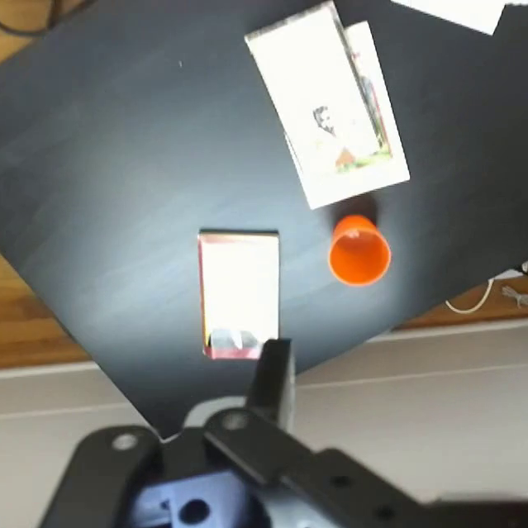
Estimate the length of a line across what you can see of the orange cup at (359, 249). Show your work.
Physical size ≈ 9.2 cm
Edge pixels: (359, 216), (359, 286)
Apparent size = 286 - 216 = 70 px
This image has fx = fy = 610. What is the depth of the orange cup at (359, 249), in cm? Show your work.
Depth = focal length * physical size / apparent size = 610 * 9.2 / 70 = 80.2 cm
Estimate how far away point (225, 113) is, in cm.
74.7
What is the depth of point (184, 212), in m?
0.801
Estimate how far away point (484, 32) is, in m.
0.719
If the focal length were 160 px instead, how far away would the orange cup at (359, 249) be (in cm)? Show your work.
Depth = focal length * physical size / apparent size = 160 * 9.2 / 70 = 21.0 cm
